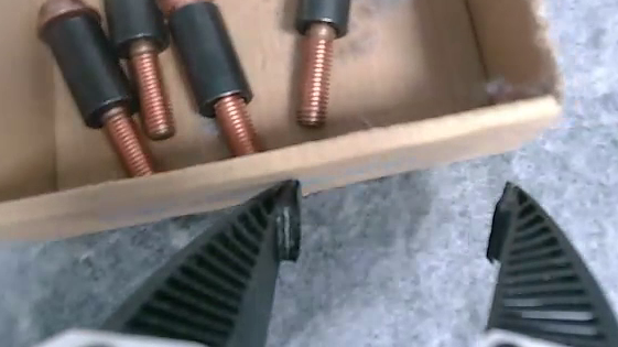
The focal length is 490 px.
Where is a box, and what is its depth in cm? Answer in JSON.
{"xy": [446, 75], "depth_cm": 15.9}
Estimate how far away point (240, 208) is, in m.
0.11
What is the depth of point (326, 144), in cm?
10.7
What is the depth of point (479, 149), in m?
0.13
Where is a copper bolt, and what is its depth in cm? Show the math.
Pixel: (317, 44)
Opposite edges: (309, 126), (320, 24)
Size in pixels = sqrt((320 - 309)**2 + (126 - 24)**2) = 103 px
Real size ~ 3.2 cm
Depth = focal length * real size / size in pixels = 490 * 3.2 / 103 = 15.2 cm
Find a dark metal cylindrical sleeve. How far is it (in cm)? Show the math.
Pixel: (197, 25)
Opposite edges: (184, 66), (234, 47)
Size in pixels = sqrt((234 - 184)**2 + (66 - 47)**2) = 53 px
Real size ~ 1.7 cm
Depth = focal length * real size / size in pixels = 490 * 1.7 / 53 = 15.7 cm
